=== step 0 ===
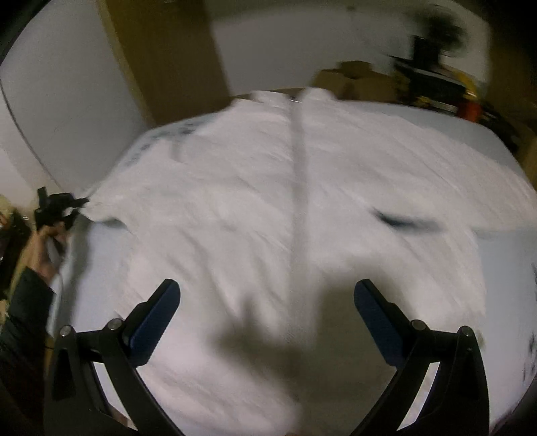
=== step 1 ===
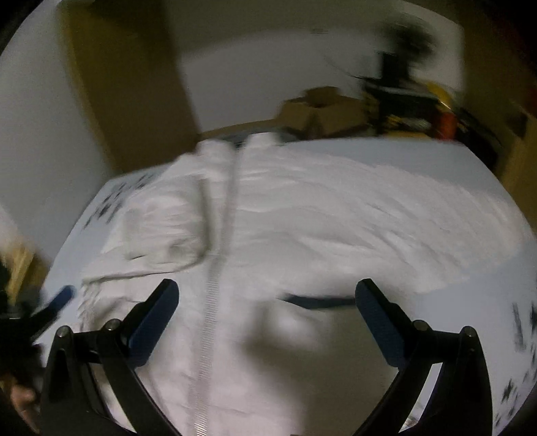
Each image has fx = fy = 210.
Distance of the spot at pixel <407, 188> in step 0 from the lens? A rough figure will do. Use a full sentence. The distance from the camera to the spot at pixel <407, 188> in step 0 is 226 mm.
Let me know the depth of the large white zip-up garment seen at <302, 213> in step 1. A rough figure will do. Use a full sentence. The image puts the large white zip-up garment seen at <302, 213> in step 1 at a depth of 342 mm.
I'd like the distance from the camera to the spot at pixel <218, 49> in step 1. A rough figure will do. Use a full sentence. From the lens, the spot at pixel <218, 49> in step 1 is about 1220 mm away.
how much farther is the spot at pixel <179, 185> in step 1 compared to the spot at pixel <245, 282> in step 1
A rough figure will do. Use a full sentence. Depth-wise, the spot at pixel <179, 185> in step 1 exceeds the spot at pixel <245, 282> in step 1 by 194 mm.
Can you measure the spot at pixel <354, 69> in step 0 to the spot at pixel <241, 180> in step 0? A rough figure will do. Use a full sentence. Measured point to point, the spot at pixel <354, 69> in step 0 and the spot at pixel <241, 180> in step 0 are 1436 mm apart.
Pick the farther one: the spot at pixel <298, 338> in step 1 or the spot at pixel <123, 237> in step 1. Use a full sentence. When the spot at pixel <298, 338> in step 1 and the spot at pixel <123, 237> in step 1 are compared by camera distance, the farther is the spot at pixel <123, 237> in step 1.
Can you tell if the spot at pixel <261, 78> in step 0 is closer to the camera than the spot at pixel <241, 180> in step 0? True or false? false
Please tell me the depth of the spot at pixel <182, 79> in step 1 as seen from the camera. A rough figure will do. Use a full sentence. The distance from the camera to the spot at pixel <182, 79> in step 1 is 1369 mm.
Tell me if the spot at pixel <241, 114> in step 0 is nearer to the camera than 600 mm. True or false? true
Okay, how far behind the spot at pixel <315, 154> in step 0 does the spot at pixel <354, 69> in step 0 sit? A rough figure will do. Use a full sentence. The camera's distance to the spot at pixel <354, 69> in step 0 is greater than its distance to the spot at pixel <315, 154> in step 0 by 736 mm.
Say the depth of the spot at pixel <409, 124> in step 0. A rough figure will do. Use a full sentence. By my estimate, the spot at pixel <409, 124> in step 0 is 333 mm from the camera.
